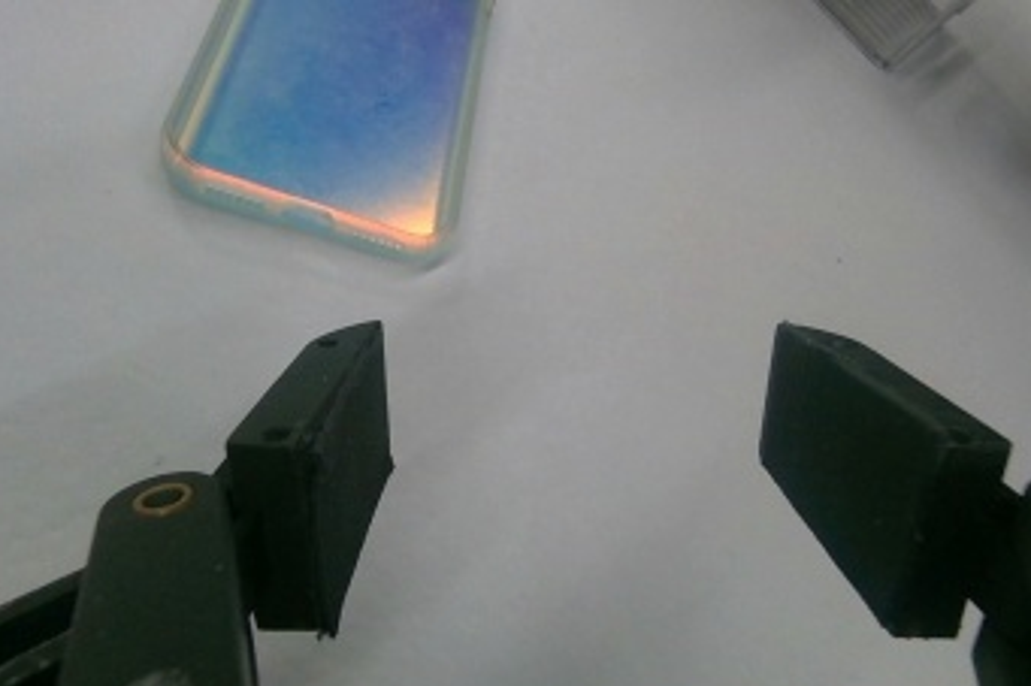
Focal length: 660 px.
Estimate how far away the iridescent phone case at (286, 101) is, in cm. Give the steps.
Actual size ≈ 7.8 cm
Edges: (184, 84), (467, 132)
Size in pixels = √((467 - 184)² + (132 - 84)²) = 287 px
Distance from the camera = focal length × actual size / size in pixels = 660 × 7.8 / 287 = 17.9 cm
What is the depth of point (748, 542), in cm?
18.1
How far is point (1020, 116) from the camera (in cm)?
35.0
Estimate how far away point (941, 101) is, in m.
0.33
